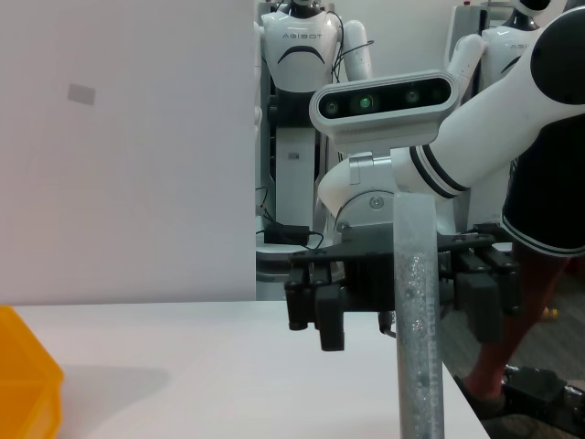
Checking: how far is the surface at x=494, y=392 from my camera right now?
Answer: approximately 5.1 feet
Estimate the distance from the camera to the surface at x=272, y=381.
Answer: approximately 1.8 feet
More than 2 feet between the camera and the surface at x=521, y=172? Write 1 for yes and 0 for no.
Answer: 1
